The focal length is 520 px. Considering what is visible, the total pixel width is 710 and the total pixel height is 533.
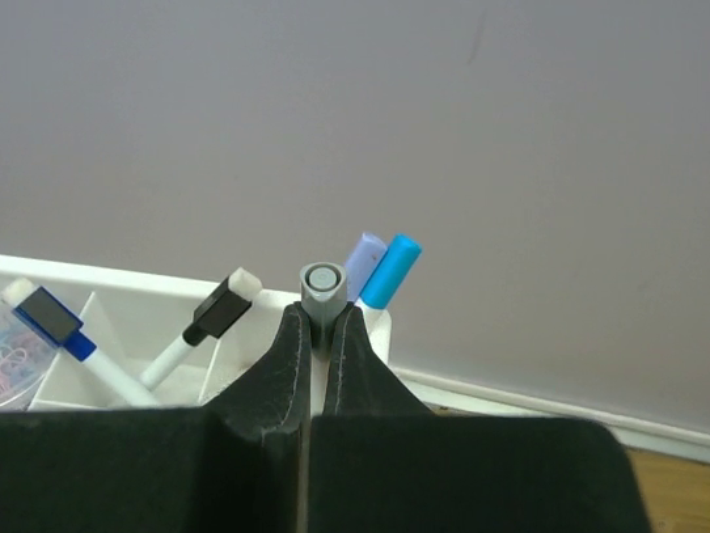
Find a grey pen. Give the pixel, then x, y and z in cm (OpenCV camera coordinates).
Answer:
[322,288], at (-0.8, 0.6, 13.0)

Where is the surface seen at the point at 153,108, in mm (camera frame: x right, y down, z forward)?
(-136, -107, 341)

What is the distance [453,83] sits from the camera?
11.29 inches

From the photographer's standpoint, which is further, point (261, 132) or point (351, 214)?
point (351, 214)

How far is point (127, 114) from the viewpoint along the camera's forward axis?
1.147 feet

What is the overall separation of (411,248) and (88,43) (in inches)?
10.08

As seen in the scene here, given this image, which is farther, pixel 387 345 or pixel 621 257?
pixel 621 257

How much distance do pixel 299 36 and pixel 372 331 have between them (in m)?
0.176

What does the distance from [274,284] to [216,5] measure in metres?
0.241

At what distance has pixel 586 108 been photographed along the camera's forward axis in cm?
28.2

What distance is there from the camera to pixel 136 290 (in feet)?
0.726

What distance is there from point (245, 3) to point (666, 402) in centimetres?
47.4

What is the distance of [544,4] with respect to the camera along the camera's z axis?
247 mm

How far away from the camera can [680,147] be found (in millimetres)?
287

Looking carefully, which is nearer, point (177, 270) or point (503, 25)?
point (503, 25)

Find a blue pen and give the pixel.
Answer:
[388, 271]

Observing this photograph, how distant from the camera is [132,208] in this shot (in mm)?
421

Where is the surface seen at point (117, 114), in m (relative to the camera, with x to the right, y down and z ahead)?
(-0.166, -0.106, 0.351)

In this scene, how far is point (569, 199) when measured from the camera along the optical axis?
1.077 feet
